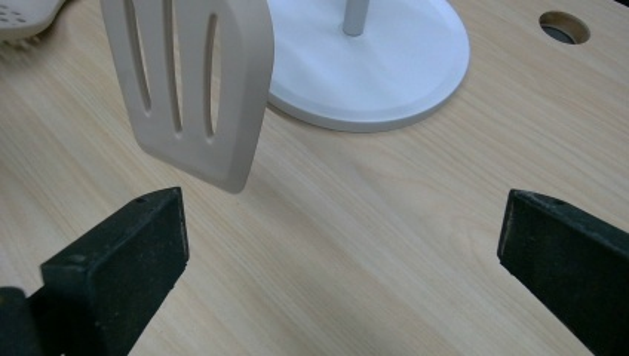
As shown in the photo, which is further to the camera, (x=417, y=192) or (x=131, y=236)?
(x=417, y=192)

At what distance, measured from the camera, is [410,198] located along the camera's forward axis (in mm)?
225

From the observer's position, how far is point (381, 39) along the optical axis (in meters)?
0.282

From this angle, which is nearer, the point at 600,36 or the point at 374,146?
the point at 374,146

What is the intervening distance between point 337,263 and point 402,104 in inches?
5.17

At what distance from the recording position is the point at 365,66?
0.267 meters

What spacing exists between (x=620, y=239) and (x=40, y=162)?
0.298m

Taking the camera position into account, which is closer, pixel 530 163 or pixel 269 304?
pixel 269 304

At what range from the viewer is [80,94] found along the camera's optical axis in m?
0.251

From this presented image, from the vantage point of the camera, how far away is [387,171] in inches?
9.20

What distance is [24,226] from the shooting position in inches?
7.93

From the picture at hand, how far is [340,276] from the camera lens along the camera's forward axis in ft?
0.649

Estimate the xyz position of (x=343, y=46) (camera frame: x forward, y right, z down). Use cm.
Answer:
(27.6, 2.5, -11.2)

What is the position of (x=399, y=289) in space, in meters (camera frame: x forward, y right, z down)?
(0.196, 0.052, 0.069)

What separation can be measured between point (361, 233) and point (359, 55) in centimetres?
15.3

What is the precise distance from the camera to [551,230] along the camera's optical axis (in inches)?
2.97

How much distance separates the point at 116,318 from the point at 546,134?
1.002ft

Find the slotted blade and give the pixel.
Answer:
[193, 89]
